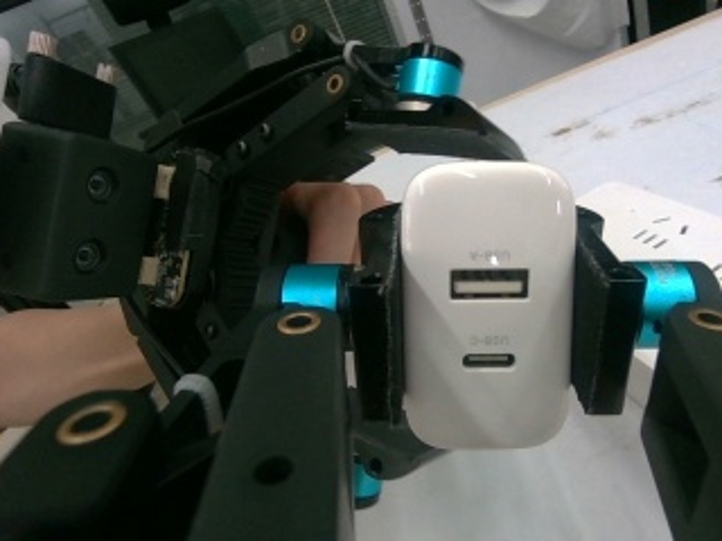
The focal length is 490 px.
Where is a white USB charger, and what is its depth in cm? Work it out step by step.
Position in the image: (486, 303)
Endpoints: (489, 163), (489, 447)
Size in pixels = 447 - 163 = 284 px
Actual size: about 5.7 cm
Distance from the camera = focal length * actual size / size in pixels = 490 * 5.7 / 284 = 9.8 cm
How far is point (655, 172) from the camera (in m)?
0.331
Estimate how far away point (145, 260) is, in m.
0.143
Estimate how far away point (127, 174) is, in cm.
13.4
